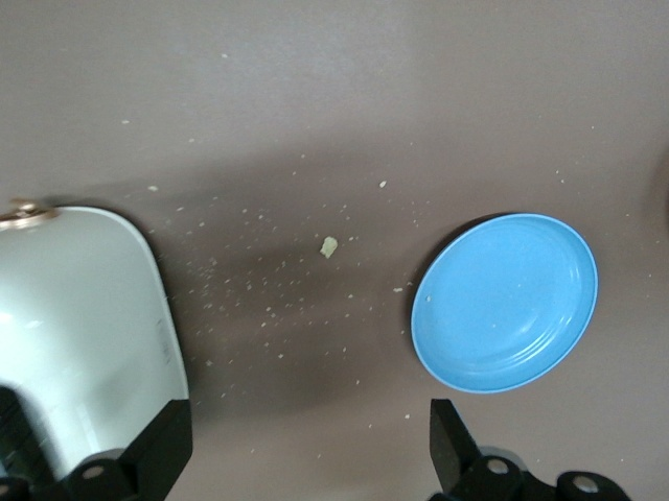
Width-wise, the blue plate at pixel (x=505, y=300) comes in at 7.8 inches.
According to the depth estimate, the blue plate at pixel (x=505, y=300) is 16.6 inches from the camera.
